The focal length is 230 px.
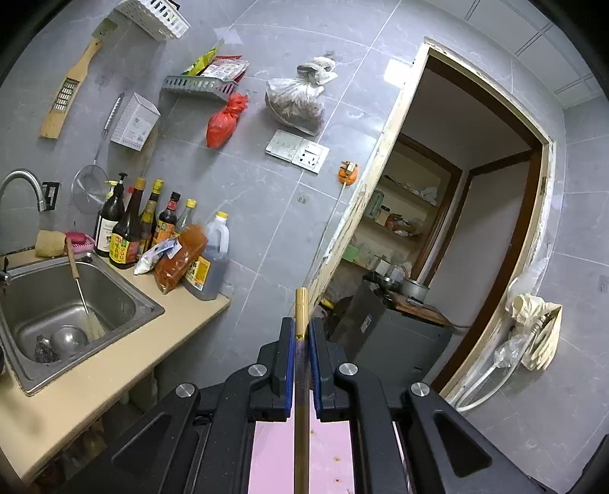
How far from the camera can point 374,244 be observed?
1990mm

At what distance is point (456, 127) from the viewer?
138.2 cm

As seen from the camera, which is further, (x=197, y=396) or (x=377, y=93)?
(x=377, y=93)

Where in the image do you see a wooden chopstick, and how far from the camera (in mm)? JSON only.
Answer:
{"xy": [302, 304], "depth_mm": 130}

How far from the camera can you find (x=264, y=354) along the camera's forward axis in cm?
9.4

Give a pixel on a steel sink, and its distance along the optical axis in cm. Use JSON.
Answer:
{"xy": [133, 304], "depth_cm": 46.6}

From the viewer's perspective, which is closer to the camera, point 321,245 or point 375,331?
point 321,245

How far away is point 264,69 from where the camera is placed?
588 millimetres

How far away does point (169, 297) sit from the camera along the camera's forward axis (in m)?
0.572

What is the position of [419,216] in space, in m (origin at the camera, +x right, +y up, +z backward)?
(1.072, 0.440, -1.904)

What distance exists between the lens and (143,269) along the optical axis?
0.581 metres

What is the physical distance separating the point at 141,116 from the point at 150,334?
2.067 feet

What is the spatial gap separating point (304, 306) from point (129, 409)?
3.948ft

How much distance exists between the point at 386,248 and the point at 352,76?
1.607 metres

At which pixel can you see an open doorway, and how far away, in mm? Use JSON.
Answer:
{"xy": [476, 228], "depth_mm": 1265}

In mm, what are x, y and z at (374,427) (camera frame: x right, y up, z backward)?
(21, -46, -52)

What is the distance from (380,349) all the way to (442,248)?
1.107m

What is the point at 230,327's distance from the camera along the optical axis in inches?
29.58

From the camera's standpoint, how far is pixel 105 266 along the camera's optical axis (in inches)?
20.04

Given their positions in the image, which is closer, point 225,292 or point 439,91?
point 225,292

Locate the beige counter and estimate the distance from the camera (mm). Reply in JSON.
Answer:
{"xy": [114, 376], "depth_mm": 265}
